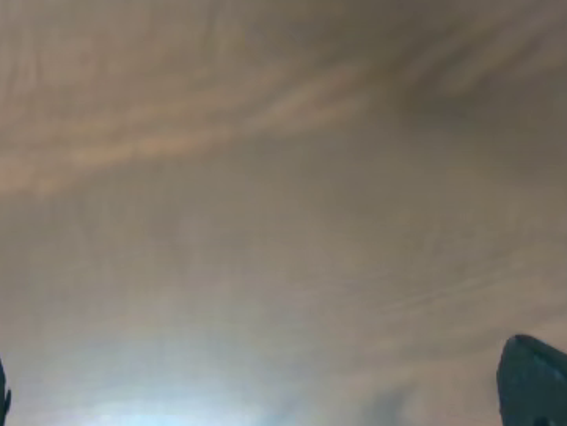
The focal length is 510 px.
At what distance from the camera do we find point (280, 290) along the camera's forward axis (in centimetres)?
34.0

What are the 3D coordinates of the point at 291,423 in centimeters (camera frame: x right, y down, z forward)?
(0.4, 13.3, 32.8)

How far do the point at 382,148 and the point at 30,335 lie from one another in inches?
10.85

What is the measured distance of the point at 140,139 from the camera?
1.184ft

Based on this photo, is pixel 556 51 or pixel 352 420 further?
pixel 556 51

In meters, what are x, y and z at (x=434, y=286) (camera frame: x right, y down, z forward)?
(0.095, 0.047, 0.335)

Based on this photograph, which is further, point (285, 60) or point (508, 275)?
point (285, 60)

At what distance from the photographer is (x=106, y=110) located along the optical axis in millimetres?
365

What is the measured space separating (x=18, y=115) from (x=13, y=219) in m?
0.080

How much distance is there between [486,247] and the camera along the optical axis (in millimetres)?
337

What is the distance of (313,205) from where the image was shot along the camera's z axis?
1.138 feet

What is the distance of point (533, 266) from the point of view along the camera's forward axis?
33.4 cm

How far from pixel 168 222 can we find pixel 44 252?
0.308 feet

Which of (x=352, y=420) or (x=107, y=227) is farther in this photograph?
(x=107, y=227)

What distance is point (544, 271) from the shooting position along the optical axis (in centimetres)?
33.3

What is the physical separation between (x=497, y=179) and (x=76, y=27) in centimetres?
32.5

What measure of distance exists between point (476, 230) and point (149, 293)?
0.219 metres

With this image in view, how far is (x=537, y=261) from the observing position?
0.334 metres

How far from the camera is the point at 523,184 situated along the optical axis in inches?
13.42

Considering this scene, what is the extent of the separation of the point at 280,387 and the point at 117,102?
0.756 ft

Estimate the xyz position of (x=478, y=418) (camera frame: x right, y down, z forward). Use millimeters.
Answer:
(117, 124, 323)
